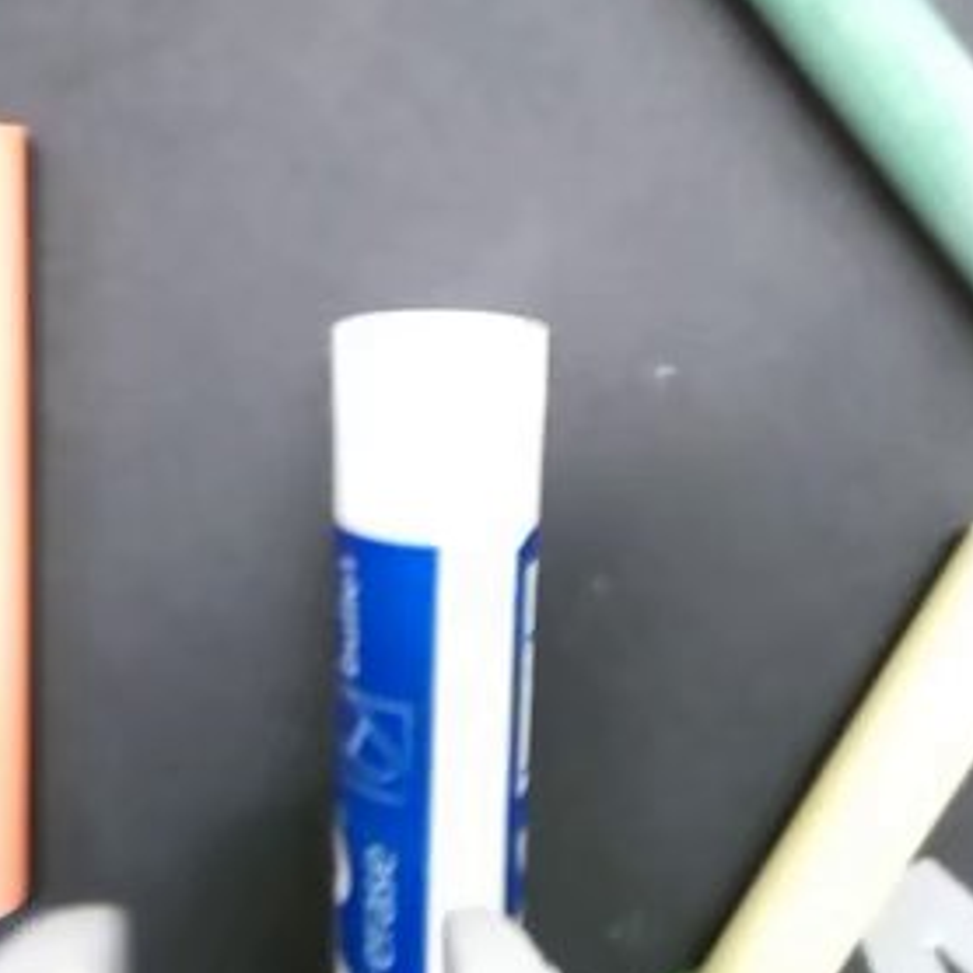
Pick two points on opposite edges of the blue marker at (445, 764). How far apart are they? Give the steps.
Actual size ≈ 1.6 cm
Edges: (337, 764), (526, 764)
Size in the image = 526 - 337 = 189 px
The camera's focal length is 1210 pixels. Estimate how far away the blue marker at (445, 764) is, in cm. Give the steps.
Distance from the camera = focal length * actual size / size in the image = 1210 * 1.6 / 189 = 10.2 cm
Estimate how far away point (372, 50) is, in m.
0.11
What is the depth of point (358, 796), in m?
0.11
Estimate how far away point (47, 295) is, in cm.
11.8
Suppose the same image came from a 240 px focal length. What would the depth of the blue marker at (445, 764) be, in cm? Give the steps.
Distance from the camera = focal length * actual size / size in the image = 240 * 1.6 / 189 = 2.0 cm
